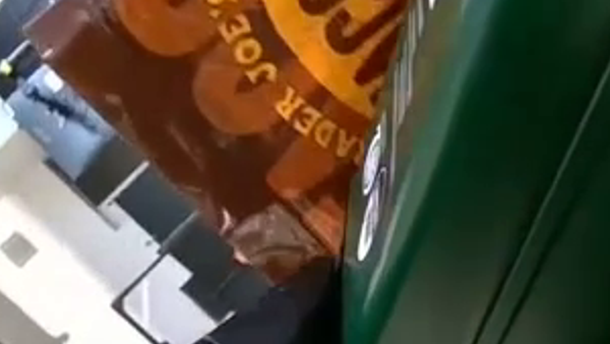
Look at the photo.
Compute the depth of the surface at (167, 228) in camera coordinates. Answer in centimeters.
It's 394.5 cm away.
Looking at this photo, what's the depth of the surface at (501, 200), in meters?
Around 0.064 m.
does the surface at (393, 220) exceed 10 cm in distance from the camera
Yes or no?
No
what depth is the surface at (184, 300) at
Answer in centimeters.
Maybe 389.1 cm.
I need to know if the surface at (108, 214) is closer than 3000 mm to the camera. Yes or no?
No
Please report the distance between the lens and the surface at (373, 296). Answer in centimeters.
The camera is 7.6 cm from the surface at (373, 296).
